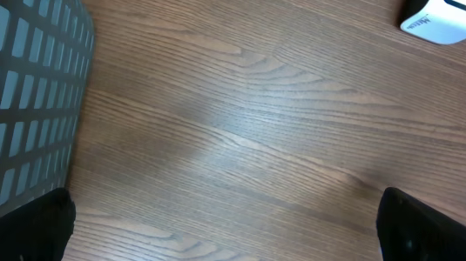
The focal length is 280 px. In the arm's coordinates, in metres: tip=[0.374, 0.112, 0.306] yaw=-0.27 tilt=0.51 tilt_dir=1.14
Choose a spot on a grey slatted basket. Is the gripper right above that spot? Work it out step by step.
Grey slatted basket: pixel (14, 30)
Where the gripper would land: (191, 138)
Error right in the image ≈ -0.114 m
Error up in the image ≈ 0.083 m
Image right, in the arm's axes = (cos(yaw), sin(yaw)) = (cos(-0.27), sin(-0.27)) = (0.964, -0.267)
Image up, in the arm's axes = (-sin(yaw), cos(yaw)) = (0.267, 0.964)
Move = error right * image right + error up * image up = -0.114 * (0.964, -0.267) + 0.083 * (0.267, 0.964) = (-0.088, 0.110) m
Target = tip + move = (0.374, 0.112) + (-0.088, 0.110) = (0.286, 0.222) m
Length of the move = sqrt((-0.088)^2 + 0.110^2) = 0.141 m
Lined up (within 0.02 m)? 0.141 >= 0.02, so no
